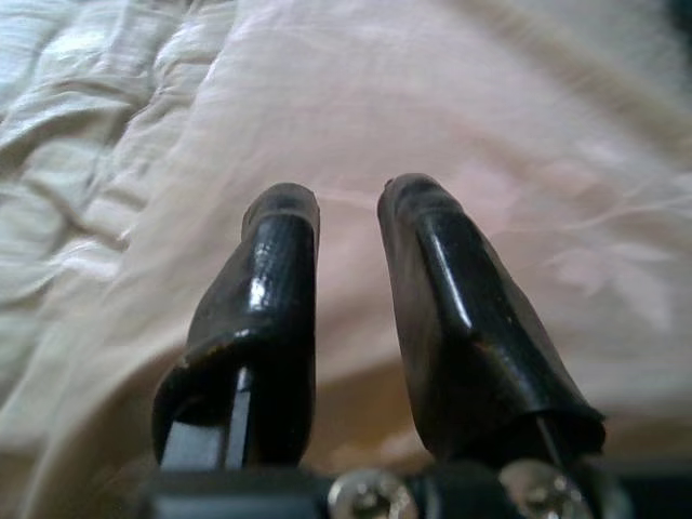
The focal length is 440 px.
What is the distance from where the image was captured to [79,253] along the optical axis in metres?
0.349

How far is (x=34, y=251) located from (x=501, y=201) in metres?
0.363

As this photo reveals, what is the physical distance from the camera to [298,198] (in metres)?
0.089

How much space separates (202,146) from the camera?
24.1cm

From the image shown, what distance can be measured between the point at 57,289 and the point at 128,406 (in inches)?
7.94

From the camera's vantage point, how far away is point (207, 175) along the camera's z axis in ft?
0.737

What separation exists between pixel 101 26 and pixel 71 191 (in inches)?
10.84

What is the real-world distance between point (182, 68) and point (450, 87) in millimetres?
355

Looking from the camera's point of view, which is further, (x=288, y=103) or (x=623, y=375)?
(x=288, y=103)

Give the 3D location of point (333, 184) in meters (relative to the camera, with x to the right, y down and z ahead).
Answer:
(-0.008, -0.037, 0.218)

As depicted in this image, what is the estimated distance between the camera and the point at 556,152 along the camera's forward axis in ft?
0.759

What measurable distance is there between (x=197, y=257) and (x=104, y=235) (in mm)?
215

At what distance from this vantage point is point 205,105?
0.268 metres

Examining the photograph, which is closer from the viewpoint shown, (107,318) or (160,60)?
(107,318)

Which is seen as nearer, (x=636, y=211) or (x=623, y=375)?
(x=623, y=375)

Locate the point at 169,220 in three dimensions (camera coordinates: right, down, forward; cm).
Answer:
(-8.7, -1.8, 21.0)

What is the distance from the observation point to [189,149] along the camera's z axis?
242 mm

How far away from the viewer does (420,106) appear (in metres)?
0.250

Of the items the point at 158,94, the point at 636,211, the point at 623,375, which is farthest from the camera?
the point at 158,94

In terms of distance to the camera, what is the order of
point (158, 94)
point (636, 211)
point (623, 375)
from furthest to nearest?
point (158, 94) > point (636, 211) > point (623, 375)

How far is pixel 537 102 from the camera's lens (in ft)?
0.831

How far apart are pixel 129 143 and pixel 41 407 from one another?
0.941 ft

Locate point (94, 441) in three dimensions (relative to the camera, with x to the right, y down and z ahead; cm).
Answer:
(-11.1, 8.0, 18.8)
